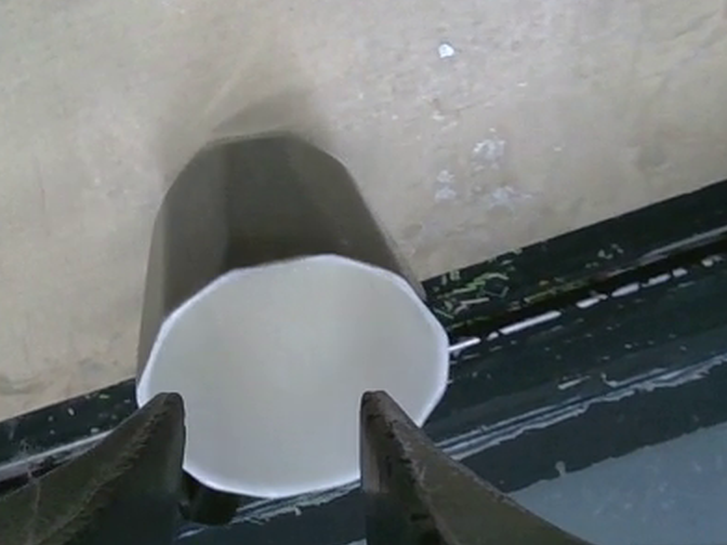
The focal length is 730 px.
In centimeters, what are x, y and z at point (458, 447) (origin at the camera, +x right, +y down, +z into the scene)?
(4.8, 9.0, 37.6)

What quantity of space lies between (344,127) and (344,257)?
0.12m

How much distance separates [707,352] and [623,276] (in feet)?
0.24

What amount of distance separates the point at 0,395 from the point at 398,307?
0.21m

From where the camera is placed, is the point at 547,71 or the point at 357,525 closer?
the point at 547,71

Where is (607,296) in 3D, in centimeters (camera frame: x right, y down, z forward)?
(11.4, 1.2, 35.0)

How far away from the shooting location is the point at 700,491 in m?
0.45

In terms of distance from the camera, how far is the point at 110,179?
26.7cm

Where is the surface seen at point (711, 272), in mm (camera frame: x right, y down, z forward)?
(166, 0, 356)

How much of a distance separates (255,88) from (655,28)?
0.510 feet

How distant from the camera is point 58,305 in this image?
0.29 m

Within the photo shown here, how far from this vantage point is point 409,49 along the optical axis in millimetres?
268

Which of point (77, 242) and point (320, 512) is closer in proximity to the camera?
point (77, 242)

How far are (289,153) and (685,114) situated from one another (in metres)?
0.18

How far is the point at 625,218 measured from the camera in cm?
33.3

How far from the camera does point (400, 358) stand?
20.8cm

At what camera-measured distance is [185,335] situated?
17.9 centimetres

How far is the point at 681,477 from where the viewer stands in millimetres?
433

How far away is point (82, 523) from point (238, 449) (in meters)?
0.13

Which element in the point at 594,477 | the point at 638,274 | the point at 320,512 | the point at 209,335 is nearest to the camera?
the point at 209,335

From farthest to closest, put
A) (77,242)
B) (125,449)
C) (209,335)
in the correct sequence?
(77,242)
(209,335)
(125,449)

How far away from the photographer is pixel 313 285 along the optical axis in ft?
0.60

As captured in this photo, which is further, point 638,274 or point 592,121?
point 638,274
